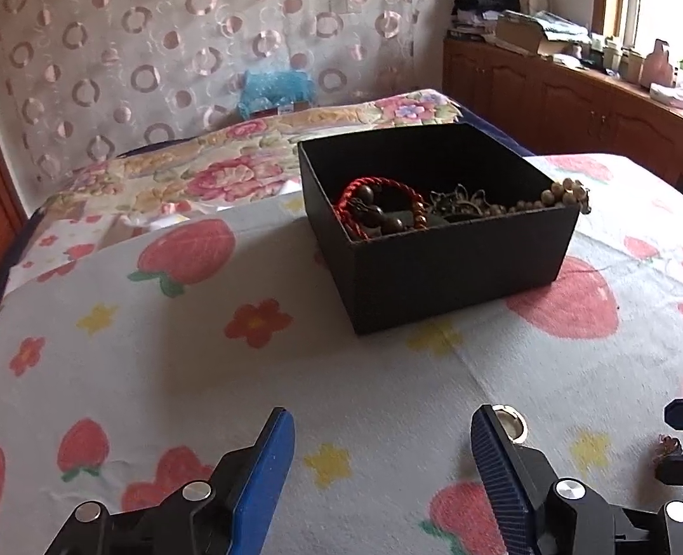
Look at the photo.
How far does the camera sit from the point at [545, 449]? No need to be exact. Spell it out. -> fourteen centimetres
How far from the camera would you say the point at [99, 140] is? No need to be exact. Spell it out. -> one hundred sixty-five centimetres
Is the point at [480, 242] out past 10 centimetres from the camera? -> yes
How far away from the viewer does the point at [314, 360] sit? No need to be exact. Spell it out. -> eighteen centimetres
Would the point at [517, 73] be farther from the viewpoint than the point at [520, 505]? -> yes
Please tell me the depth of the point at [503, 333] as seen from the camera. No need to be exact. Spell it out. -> nineteen centimetres
